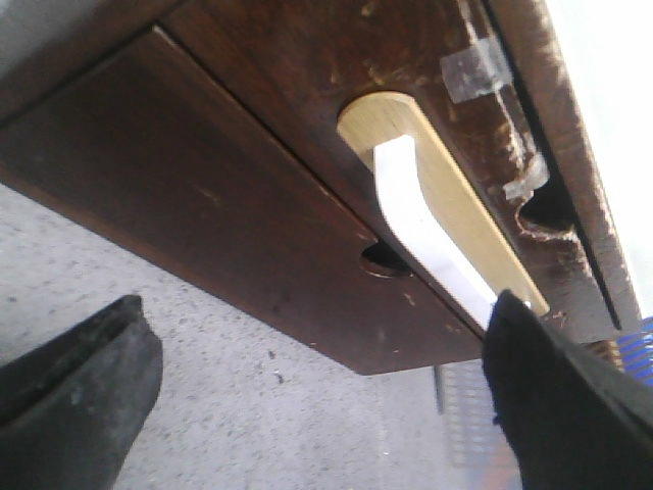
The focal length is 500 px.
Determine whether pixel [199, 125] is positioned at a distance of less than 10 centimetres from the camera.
No.

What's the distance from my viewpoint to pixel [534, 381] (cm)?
8.8

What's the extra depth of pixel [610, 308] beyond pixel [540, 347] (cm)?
21.7

